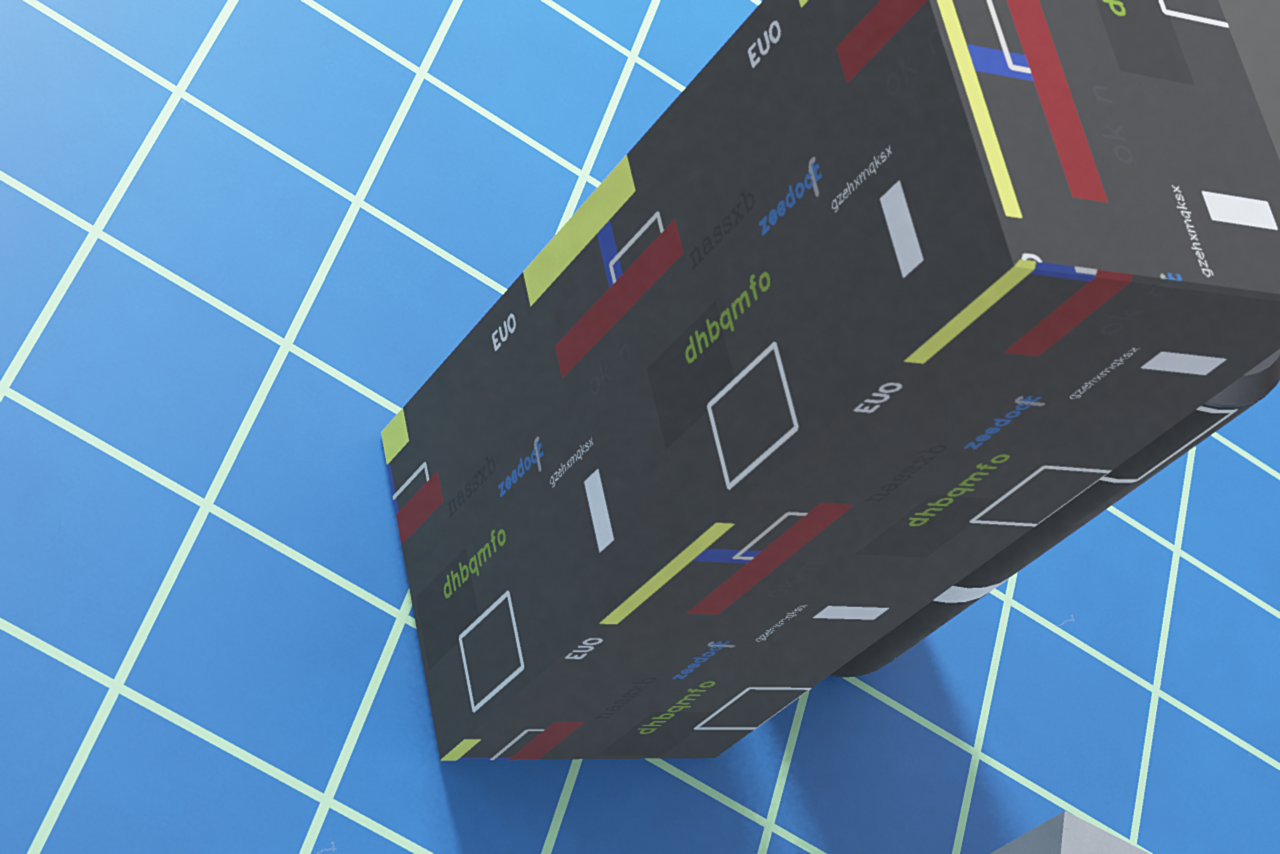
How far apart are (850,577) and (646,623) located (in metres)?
0.038

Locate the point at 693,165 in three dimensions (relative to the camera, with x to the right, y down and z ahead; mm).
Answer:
(9, -45, 417)

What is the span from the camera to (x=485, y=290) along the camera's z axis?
1.799 feet

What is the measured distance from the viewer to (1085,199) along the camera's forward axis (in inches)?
14.16

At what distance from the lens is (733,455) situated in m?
0.401

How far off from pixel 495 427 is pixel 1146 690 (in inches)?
8.09

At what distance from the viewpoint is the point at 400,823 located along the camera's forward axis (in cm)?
47.1

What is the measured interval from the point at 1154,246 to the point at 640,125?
25.4 cm

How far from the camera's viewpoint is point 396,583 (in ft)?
1.632

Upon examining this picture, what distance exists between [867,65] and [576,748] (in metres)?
0.173

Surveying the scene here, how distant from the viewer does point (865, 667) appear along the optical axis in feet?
1.765

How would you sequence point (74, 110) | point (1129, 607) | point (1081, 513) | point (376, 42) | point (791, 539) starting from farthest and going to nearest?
point (1129, 607) > point (376, 42) > point (74, 110) > point (1081, 513) > point (791, 539)

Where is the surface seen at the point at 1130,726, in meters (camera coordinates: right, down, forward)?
(0.118, 0.072, 0.585)

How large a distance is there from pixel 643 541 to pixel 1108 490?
105 mm

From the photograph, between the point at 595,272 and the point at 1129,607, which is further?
the point at 1129,607

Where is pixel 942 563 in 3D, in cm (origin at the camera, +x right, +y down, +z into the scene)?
(5.5, 2.5, 44.2)

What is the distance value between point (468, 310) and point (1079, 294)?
0.697ft

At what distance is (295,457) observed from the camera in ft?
1.640

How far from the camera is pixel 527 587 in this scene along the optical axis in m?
0.456

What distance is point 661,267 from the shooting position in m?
0.424

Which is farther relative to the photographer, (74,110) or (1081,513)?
(74,110)

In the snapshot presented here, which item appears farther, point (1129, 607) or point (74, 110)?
point (1129, 607)

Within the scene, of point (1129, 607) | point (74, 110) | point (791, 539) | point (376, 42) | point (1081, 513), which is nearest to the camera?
point (791, 539)
